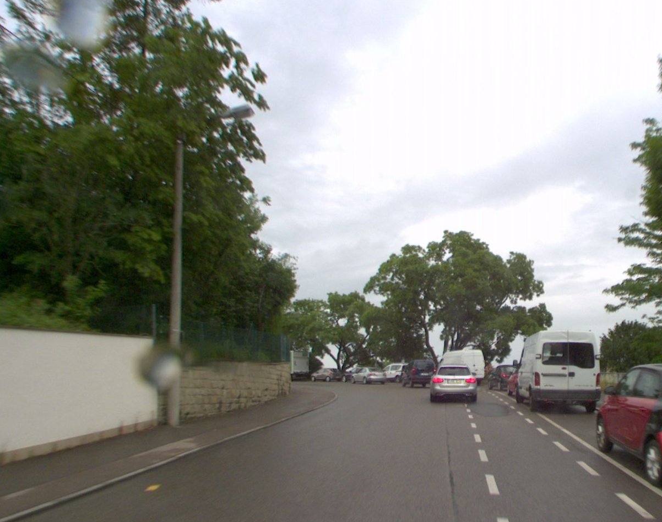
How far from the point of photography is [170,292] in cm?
1664

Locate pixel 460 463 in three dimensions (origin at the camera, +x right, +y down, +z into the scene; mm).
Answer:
(1839, 2834, 7120)

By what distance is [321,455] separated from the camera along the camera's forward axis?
28.8 ft

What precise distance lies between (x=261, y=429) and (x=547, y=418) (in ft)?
23.9

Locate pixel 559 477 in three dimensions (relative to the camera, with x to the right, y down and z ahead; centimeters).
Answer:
(292, 271, 612)

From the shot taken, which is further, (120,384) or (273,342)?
(273,342)

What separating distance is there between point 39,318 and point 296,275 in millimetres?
12571

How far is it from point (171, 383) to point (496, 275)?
34163mm

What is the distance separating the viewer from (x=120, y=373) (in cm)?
1349

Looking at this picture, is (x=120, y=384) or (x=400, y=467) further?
(x=120, y=384)

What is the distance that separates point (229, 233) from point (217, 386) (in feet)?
16.3

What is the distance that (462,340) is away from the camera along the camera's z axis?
5156 cm

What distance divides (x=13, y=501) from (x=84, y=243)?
842cm

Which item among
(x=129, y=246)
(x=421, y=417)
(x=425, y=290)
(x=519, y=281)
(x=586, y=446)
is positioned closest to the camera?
(x=586, y=446)

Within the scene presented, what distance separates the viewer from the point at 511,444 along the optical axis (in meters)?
8.67

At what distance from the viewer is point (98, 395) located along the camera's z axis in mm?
12586

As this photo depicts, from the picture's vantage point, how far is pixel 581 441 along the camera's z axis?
8998 millimetres

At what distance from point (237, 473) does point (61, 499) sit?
82.0 inches

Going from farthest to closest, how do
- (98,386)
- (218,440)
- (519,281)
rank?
(519,281), (98,386), (218,440)

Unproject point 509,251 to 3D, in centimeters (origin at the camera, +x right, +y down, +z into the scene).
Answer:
(1645, -106, 4765)

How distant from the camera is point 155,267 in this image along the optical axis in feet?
48.2

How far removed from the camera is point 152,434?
42.3ft

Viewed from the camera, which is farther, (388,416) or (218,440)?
(388,416)
